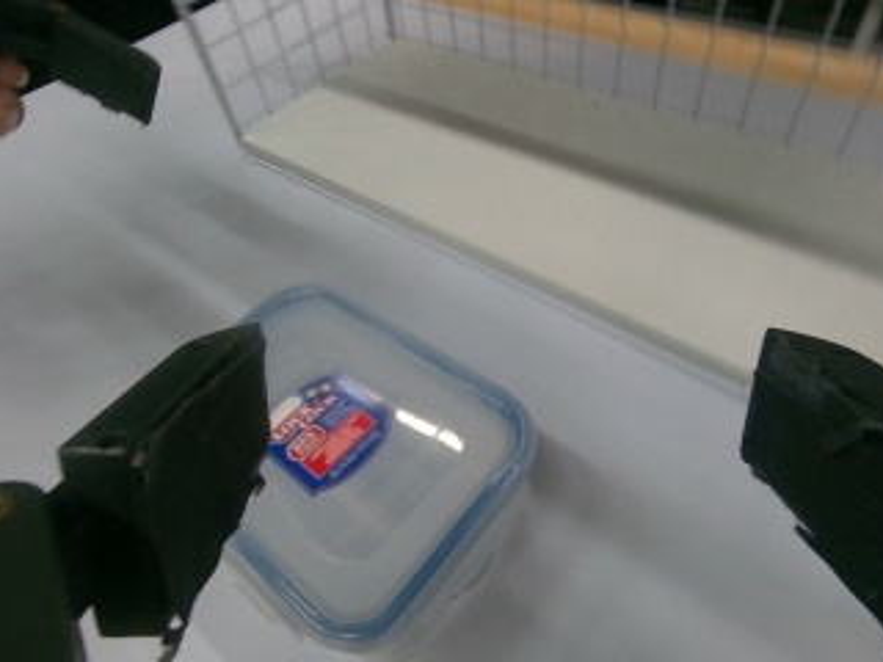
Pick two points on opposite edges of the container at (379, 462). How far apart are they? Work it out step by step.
Actual span ≈ 9.8 cm
Edges: (279, 621), (418, 342)
Span in the image = sqrt((418 - 279)^2 + (621 - 342)^2) = 312 px
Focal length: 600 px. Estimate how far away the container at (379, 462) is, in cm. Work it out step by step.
Distance = focal length * actual span / span in the image = 600 * 9.8 / 312 = 18.8 cm
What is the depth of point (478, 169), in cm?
33.8
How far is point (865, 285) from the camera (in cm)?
25.6
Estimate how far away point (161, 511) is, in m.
0.064
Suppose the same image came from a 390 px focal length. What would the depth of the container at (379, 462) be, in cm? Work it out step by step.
Distance = focal length * actual span / span in the image = 390 * 9.8 / 312 = 12.3 cm
